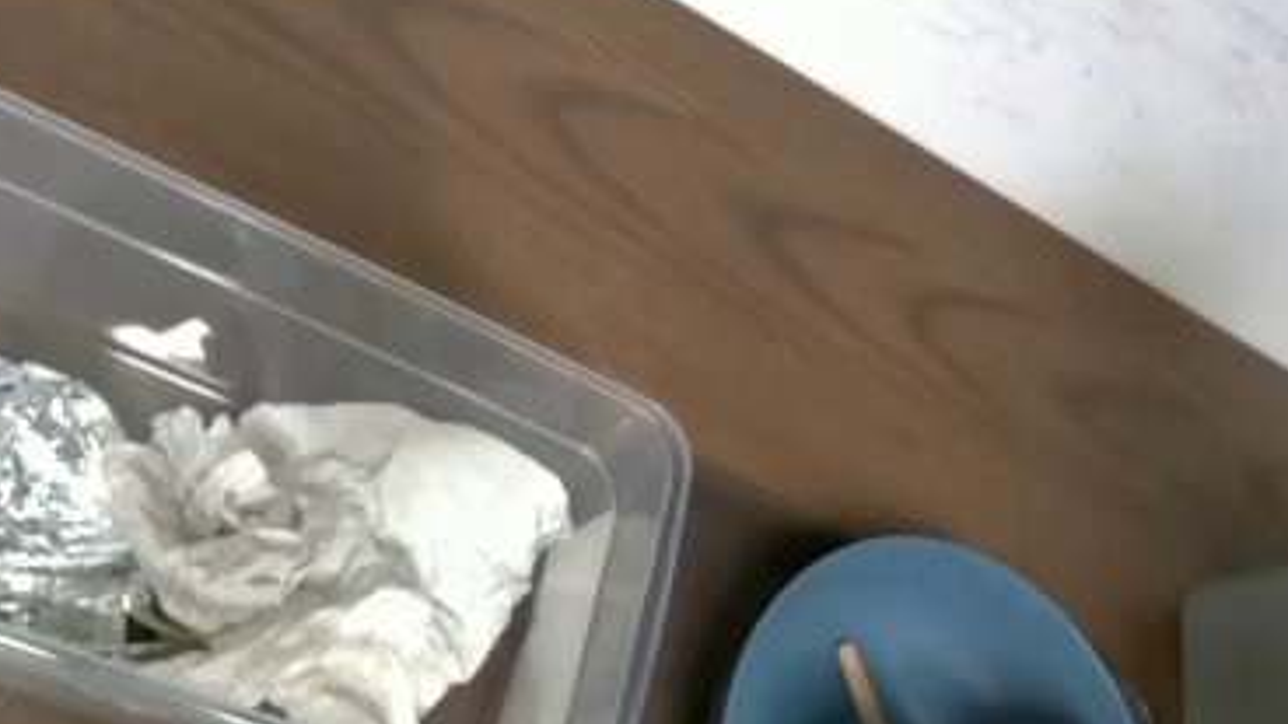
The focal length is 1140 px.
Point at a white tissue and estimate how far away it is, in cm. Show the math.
Location: (337, 526)
Endpoints: (114, 487), (506, 618)
Apparent size = √((506 − 114)² + (618 − 487)²) = 413 px
Actual size ≈ 13.1 cm
Distance from the camera = focal length × actual size / apparent size = 1140 × 13.1 / 413 = 36.2 cm
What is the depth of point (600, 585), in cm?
35.5
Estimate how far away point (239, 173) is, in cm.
42.8
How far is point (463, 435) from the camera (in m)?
0.367
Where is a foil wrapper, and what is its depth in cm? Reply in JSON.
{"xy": [12, 529], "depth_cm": 32.3}
